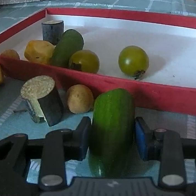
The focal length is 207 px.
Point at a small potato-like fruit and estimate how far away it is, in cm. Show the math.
Pixel: (80, 99)
Edge pixels: (80, 84), (80, 113)
Size in pixels = 113 − 84 = 29 px
Actual size ≈ 2.7 cm
Depth = focal length × actual size / size in pixels = 207 × 2.7 / 29 = 19.3 cm
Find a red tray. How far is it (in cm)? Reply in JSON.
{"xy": [154, 93], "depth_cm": 17.8}
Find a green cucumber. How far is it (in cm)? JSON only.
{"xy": [111, 131], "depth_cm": 12.1}
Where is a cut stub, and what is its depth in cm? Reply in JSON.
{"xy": [42, 99], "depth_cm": 16.4}
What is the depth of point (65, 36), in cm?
26.3
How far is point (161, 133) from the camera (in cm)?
9.4
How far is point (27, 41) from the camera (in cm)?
33.2
